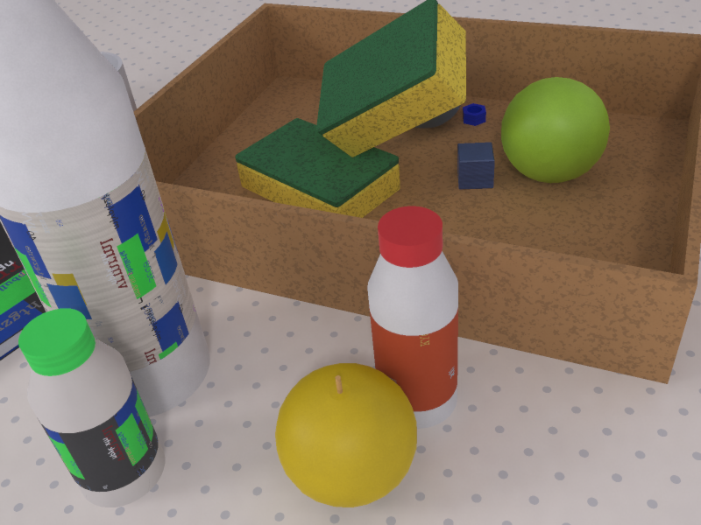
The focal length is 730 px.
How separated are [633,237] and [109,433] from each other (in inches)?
14.19

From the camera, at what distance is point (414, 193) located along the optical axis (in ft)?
1.85

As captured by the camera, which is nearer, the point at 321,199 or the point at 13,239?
the point at 13,239

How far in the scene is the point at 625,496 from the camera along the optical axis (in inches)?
14.11

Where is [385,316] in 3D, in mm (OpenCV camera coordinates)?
(17, 26, 351)

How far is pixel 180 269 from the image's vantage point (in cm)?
40.4

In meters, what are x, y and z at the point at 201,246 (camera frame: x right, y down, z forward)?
(-0.101, -0.011, 0.490)

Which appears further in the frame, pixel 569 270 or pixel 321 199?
pixel 321 199

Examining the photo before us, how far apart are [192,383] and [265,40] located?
0.40m

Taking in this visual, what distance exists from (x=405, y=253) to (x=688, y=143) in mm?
335

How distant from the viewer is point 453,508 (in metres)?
0.36

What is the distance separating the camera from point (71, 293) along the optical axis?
0.36 metres

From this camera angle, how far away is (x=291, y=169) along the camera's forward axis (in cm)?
54.9

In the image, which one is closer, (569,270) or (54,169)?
(54,169)

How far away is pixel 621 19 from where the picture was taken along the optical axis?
0.78 m

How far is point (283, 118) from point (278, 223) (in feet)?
0.82

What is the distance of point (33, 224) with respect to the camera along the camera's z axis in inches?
13.01
